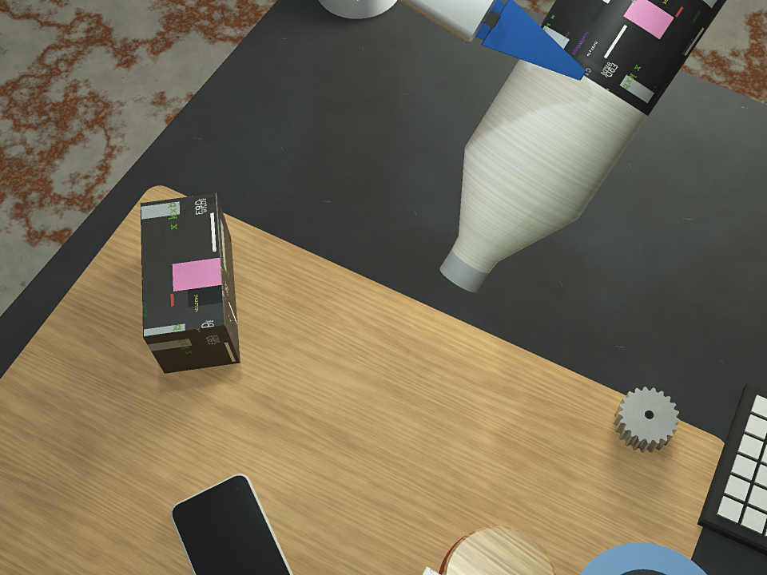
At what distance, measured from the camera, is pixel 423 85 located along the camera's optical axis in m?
0.96

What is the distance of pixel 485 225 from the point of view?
59.6cm

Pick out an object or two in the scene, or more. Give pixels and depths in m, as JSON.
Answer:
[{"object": "bottle", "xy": [566, 124], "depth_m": 0.555}]

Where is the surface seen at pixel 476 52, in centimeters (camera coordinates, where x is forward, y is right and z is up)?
(98.4, 9.9, 24.9)

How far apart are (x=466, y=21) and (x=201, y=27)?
1.75 meters

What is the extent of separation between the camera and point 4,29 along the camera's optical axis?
2.16 m

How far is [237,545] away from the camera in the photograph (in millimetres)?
735

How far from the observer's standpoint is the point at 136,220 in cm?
89.4

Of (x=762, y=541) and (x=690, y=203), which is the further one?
(x=690, y=203)

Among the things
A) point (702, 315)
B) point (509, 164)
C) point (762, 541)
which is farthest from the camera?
point (702, 315)

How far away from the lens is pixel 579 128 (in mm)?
556

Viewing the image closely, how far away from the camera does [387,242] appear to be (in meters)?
0.88

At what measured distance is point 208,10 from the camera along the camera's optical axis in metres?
2.17

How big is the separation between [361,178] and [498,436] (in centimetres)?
29.1

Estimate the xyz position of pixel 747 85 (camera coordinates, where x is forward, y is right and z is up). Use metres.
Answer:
(2.024, 0.793, 0.441)

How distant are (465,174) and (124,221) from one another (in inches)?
16.56

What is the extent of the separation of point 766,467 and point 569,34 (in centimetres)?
40.3
